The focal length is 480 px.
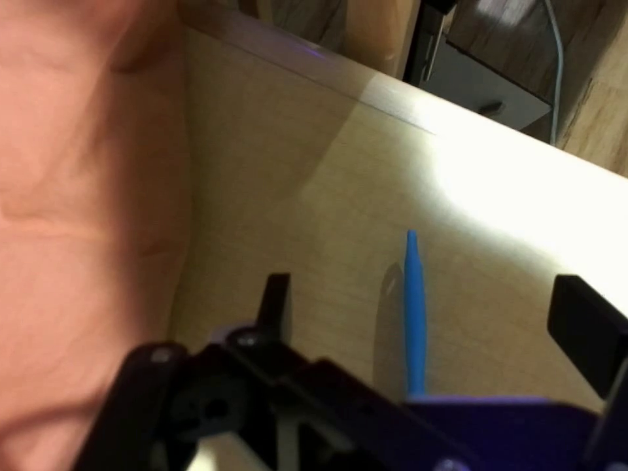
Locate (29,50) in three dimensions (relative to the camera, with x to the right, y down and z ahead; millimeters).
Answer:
(-124, -81, 214)

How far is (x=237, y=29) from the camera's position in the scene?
0.863 ft

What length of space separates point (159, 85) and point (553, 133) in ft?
3.452

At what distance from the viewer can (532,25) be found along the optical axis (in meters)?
1.111

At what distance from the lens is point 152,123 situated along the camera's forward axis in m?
0.221

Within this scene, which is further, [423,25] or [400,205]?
[423,25]

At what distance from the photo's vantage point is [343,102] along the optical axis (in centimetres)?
25.1

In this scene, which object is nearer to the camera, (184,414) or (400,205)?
(184,414)

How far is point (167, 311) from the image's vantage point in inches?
8.65

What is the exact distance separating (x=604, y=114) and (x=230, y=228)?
1.110 m

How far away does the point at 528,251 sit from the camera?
23.0 centimetres

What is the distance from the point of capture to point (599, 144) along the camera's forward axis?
1.056 metres

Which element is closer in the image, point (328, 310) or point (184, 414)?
point (184, 414)

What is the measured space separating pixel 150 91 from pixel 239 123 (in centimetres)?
4.8

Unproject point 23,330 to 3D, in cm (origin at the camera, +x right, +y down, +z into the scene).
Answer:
(-12.2, 4.0, 20.6)

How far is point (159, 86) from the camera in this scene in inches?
8.90

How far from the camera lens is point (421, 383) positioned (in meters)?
0.220

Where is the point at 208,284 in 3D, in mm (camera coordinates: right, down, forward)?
(-53, 25, 241)

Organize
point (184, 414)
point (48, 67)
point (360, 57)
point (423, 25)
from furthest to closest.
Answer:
1. point (423, 25)
2. point (360, 57)
3. point (48, 67)
4. point (184, 414)

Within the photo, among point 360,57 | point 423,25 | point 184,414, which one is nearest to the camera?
point 184,414

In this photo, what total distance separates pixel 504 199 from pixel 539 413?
0.161 m

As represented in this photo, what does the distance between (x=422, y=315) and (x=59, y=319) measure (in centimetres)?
16.0

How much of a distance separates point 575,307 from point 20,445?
0.697 feet
